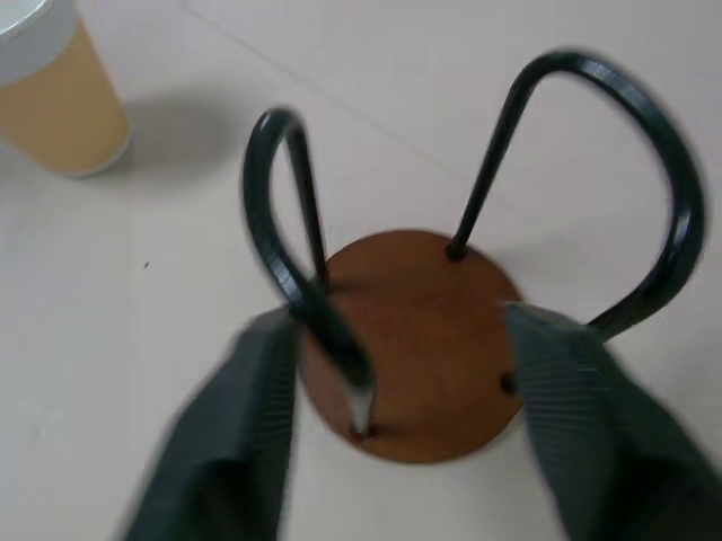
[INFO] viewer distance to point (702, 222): 84 mm
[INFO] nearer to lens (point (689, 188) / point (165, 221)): Point (689, 188)
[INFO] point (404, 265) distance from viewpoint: 212 mm
